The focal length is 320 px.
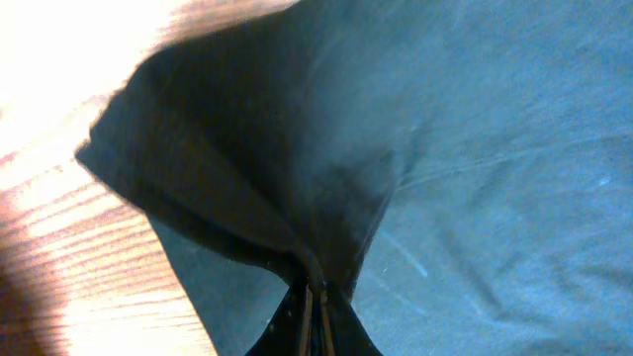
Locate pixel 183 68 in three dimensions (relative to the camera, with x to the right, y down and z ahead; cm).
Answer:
(-5.8, -4.7, 13.7)

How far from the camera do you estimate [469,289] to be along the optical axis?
0.202m

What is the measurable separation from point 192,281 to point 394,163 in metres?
0.136

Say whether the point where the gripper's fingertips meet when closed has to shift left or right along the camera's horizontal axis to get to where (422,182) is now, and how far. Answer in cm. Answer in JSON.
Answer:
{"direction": "right", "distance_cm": 5.6}

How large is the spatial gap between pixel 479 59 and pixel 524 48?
0.019 meters

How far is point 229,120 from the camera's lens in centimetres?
14.8

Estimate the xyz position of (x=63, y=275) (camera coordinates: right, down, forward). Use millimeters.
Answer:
(-148, 56, 186)

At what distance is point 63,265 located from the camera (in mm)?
182

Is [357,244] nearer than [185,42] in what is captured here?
No

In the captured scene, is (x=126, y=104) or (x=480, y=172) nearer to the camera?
(x=126, y=104)

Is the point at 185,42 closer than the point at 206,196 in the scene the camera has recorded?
Yes

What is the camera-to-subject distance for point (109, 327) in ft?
0.675

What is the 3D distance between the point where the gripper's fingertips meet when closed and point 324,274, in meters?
0.098

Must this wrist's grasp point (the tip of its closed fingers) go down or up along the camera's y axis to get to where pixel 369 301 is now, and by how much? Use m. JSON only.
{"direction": "down", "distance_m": 0.045}

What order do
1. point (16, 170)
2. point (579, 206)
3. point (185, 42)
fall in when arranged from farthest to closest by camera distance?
1. point (579, 206)
2. point (16, 170)
3. point (185, 42)

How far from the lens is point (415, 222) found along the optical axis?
18.0cm

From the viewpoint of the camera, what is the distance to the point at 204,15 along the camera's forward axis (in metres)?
0.130

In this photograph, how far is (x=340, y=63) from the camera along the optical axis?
0.138 m

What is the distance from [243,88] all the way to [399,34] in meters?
0.070

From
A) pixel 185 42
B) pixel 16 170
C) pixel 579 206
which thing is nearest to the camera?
pixel 185 42

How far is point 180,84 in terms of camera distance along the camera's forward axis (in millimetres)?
140

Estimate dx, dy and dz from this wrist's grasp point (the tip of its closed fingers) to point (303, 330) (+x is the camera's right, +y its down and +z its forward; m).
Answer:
(-0.002, -0.001, -0.027)

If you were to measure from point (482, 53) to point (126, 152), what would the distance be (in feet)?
0.552

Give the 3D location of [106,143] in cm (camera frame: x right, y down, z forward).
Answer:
(-10.0, -1.7, 15.0)

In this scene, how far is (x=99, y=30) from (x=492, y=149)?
18.6 centimetres

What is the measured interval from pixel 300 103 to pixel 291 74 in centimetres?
1.3

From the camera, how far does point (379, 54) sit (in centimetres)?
13.6
